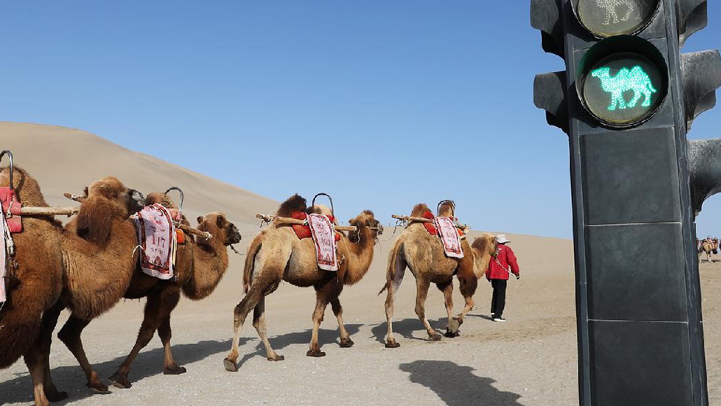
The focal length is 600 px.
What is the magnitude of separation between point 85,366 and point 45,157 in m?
73.9

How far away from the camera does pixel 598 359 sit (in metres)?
3.85

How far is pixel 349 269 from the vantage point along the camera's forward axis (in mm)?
10704

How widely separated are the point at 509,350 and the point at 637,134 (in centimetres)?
660

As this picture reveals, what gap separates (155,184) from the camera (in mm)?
69773

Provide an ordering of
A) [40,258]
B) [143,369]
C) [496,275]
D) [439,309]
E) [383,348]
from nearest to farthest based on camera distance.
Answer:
[40,258], [143,369], [383,348], [496,275], [439,309]

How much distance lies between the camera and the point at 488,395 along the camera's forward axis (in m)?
6.95

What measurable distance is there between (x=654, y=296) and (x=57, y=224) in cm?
559

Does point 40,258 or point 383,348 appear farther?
point 383,348

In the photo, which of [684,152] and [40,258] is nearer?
[684,152]

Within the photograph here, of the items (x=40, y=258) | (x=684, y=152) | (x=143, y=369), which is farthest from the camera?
(x=143, y=369)

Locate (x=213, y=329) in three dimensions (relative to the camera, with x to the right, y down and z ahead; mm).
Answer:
(-3516, 3025, 14231)

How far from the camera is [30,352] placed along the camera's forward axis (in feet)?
19.6

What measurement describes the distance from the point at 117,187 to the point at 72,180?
205 feet

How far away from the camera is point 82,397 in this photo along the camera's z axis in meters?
6.91

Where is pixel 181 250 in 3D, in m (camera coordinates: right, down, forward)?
(-2.53, 0.67, 8.36)

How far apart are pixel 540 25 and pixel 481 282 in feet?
66.9

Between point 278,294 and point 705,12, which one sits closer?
point 705,12

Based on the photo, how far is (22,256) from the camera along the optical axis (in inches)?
213

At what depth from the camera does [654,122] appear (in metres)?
3.78

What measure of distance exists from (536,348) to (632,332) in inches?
252

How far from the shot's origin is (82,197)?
255 inches

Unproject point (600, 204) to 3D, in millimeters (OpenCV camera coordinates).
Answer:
(1522, 11, 3893)
